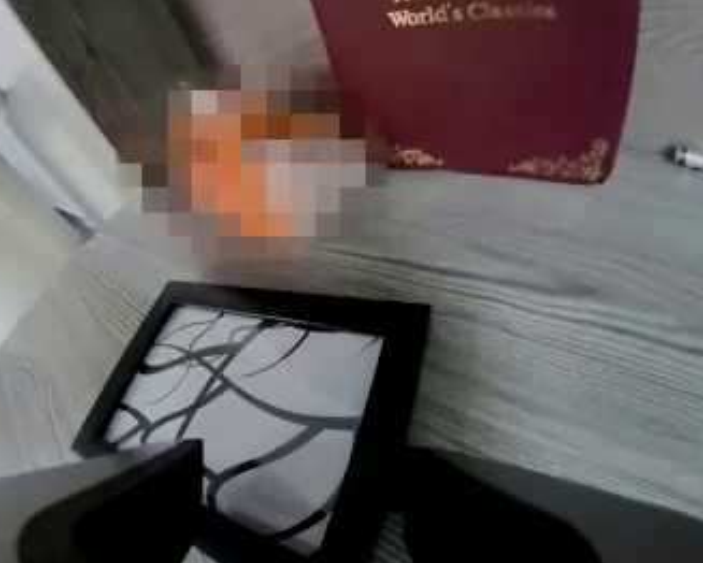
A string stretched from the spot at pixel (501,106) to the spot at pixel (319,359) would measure 15.6 cm.
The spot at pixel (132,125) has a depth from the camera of 25.1 cm.
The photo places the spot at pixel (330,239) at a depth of 18.6 cm.
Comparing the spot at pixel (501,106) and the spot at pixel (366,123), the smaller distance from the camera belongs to the spot at pixel (501,106).
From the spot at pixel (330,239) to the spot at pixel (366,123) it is 8.0 cm.
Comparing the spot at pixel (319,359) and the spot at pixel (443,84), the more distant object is the spot at pixel (443,84).
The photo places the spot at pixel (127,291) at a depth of 21.0 cm.
